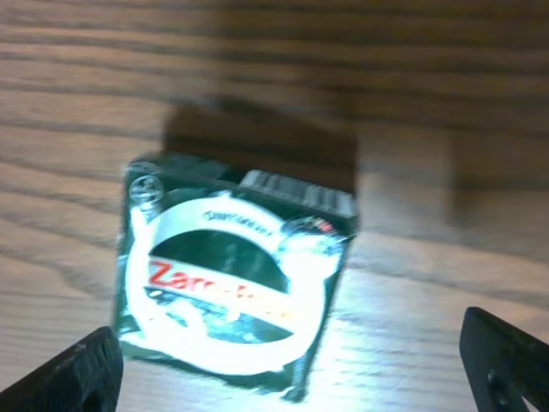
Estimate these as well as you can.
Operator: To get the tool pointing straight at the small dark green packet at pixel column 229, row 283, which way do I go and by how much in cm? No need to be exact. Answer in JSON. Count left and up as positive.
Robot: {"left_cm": 1, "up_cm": 2}
